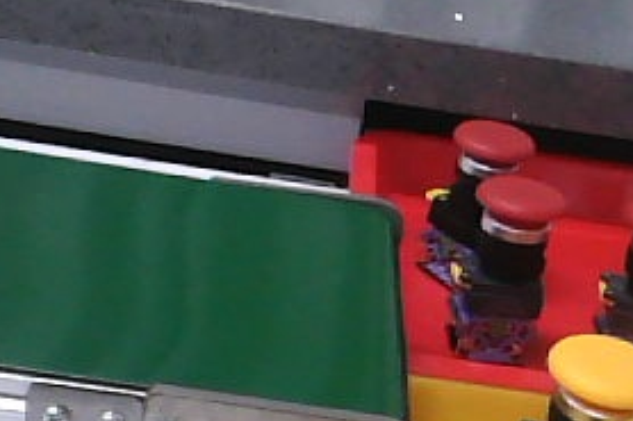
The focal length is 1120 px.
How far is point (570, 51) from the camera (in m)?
0.599
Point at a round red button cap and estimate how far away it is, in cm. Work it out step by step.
Pixel: (495, 144)
Edge pixels: (458, 144), (533, 144)
Apparent size = 533 - 458 = 75 px
Actual size ≈ 3.5 cm
Depth = focal length * actual size / apparent size = 1120 * 3.5 / 75 = 52.3 cm
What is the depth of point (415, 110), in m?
0.612
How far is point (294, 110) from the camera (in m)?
0.615
